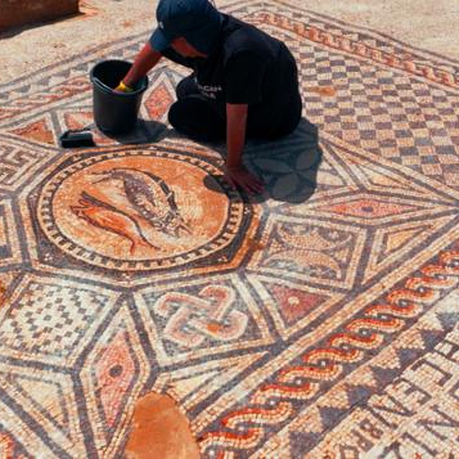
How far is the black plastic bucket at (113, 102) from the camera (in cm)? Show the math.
Endpoints: (117, 58), (117, 137)
Real span ≈ 36.9 cm
Apparent span = 137 - 58 = 79 px
Focal length ≈ 680 px
Depth = focal length × real span / apparent span = 680 × 36.9 / 79 = 317.6 cm
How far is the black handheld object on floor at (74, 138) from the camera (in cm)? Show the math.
Endpoints: (58, 140), (93, 137)
Real span ≈ 16.5 cm
Apparent span = √((93 - 58)² + (140 - 137)²) = 35 px
Depth = focal length × real span / apparent span = 680 × 16.5 / 35 = 320.6 cm
